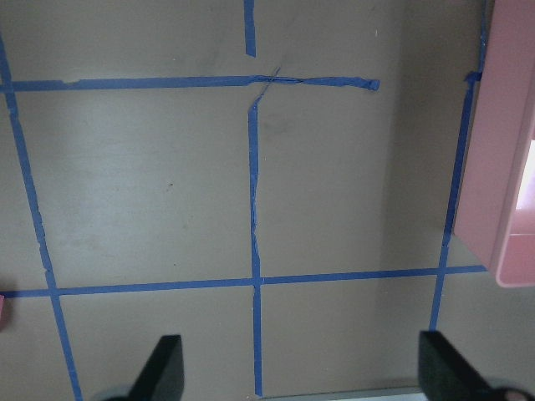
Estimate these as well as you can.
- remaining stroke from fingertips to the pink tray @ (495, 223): 0.24 m
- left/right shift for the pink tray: 0.22 m to the right
